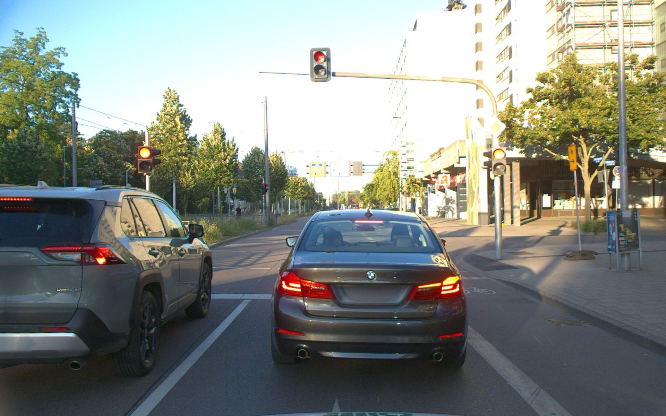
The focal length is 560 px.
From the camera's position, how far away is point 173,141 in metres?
26.4

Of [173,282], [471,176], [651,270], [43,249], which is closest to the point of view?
[43,249]

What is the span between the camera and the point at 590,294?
9.01 m

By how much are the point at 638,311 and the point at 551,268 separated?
5.53m

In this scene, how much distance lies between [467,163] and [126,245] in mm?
42613

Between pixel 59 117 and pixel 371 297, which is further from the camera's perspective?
pixel 59 117

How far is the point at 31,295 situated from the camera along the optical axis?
4.14 m

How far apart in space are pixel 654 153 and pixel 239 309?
36261 millimetres

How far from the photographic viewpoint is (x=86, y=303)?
13.9ft

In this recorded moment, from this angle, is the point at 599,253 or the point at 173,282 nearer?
the point at 173,282

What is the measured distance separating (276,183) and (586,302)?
54938mm

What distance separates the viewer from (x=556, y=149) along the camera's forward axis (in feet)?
120

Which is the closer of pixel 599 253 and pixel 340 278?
pixel 340 278

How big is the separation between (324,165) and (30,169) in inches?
1799

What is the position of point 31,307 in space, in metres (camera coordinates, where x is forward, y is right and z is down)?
(4.13, -2.27, 0.73)

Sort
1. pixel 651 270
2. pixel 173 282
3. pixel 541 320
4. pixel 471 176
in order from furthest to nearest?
pixel 471 176 → pixel 651 270 → pixel 541 320 → pixel 173 282

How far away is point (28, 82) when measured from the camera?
221ft

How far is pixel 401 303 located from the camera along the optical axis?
4.52 m

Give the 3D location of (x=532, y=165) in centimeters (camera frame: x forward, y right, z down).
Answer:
(4960, 1724, -334)

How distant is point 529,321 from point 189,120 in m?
21.9

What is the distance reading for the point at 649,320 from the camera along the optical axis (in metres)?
7.02

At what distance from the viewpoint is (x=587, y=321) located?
775cm

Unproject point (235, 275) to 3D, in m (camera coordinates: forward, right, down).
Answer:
(12.45, -2.29, 1.50)
